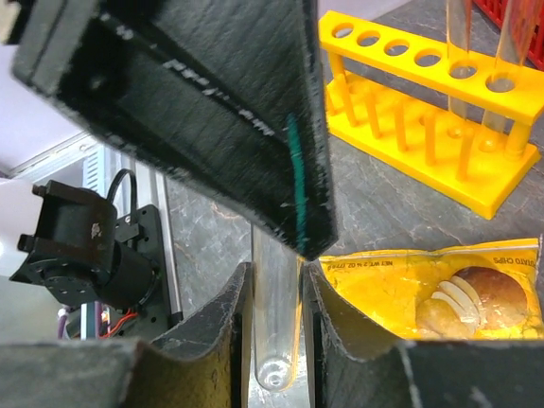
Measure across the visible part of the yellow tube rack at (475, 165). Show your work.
Real size: about 11.6 cm
Edges: (406, 173), (444, 42)
Apparent size = sqrt((444 - 406)^2 + (173 - 42)^2) = 136 px
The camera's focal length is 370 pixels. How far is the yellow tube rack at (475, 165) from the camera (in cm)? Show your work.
Depth = focal length * real size / apparent size = 370 * 11.6 / 136 = 31.6 cm
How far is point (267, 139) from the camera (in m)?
0.094
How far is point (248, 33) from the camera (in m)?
0.083
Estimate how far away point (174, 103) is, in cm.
8.9
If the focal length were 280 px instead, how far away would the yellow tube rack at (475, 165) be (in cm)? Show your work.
Depth = focal length * real size / apparent size = 280 * 11.6 / 136 = 23.9 cm
